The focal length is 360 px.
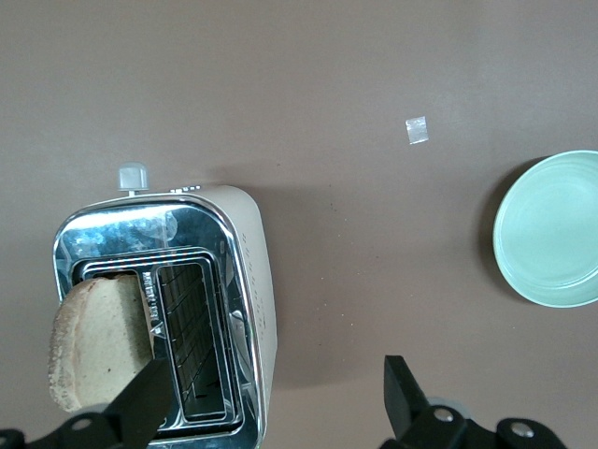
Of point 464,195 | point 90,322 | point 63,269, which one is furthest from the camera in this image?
point 464,195

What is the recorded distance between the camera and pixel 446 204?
1.519ft

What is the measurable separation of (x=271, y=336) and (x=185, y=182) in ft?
0.707

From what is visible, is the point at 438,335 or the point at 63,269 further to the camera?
the point at 438,335

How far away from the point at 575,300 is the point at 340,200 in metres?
0.332

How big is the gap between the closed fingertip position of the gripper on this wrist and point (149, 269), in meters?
0.164

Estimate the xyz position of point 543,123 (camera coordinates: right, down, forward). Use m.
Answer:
(0.301, -0.131, 0.448)

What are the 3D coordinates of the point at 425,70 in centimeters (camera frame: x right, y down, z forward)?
(15.0, -19.1, 43.6)

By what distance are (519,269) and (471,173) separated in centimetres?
14.2

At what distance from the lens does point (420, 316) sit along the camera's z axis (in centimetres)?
48.7

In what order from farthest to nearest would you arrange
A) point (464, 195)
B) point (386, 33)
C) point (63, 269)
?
point (464, 195) > point (386, 33) > point (63, 269)

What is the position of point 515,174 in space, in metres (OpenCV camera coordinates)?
(0.272, -0.069, 0.458)

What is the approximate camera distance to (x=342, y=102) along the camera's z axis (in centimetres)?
44.0

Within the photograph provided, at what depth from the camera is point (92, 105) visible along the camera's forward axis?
1.431ft

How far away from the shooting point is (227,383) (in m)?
0.301

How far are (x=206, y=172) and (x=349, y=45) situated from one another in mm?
232

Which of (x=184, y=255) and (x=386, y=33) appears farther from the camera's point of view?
(x=386, y=33)

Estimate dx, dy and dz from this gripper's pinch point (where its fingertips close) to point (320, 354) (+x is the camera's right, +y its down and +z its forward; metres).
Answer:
(0.036, 0.110, 0.330)

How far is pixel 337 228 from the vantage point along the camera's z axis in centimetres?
46.6

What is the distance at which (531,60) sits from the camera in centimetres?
43.6

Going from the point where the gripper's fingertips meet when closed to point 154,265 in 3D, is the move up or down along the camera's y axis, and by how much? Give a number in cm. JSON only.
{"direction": "up", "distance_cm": 3.4}

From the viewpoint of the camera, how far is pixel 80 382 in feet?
0.800

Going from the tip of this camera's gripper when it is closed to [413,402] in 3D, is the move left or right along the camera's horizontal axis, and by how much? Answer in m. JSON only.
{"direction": "right", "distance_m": 0.046}

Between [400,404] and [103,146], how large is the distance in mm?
455

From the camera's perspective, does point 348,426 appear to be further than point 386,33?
Yes

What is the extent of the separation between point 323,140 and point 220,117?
129 mm

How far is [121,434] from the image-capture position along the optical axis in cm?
11.0
